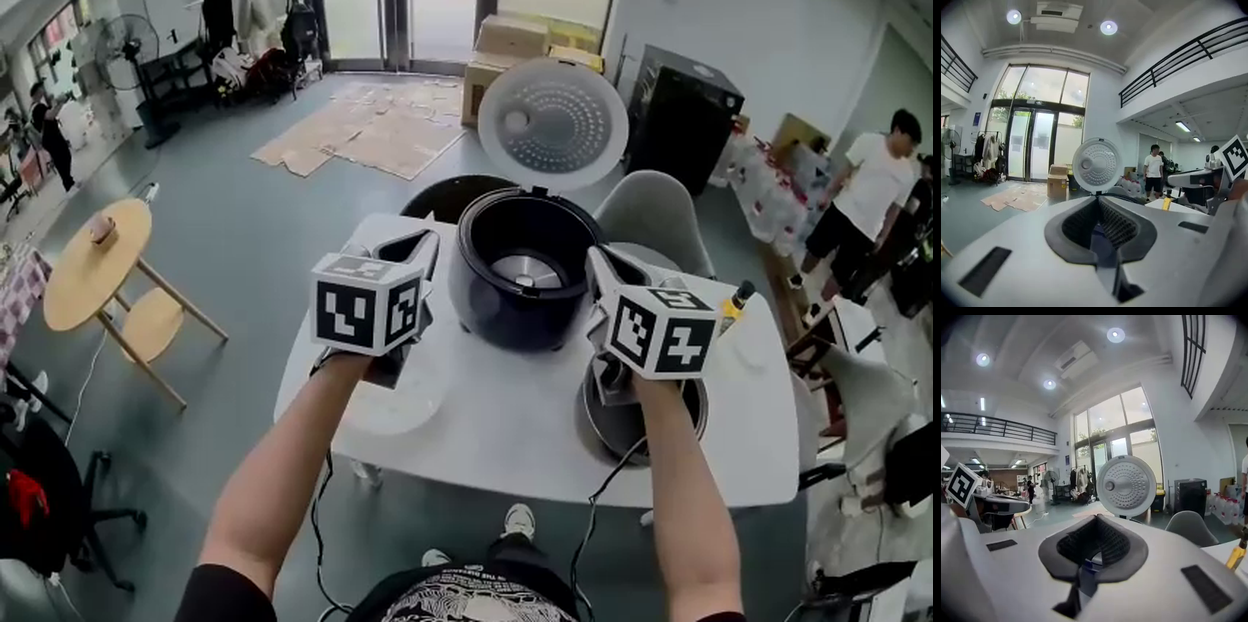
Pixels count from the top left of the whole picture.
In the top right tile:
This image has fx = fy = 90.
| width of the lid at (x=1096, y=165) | 10.8 inches. |
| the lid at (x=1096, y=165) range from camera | 18.5 inches. |
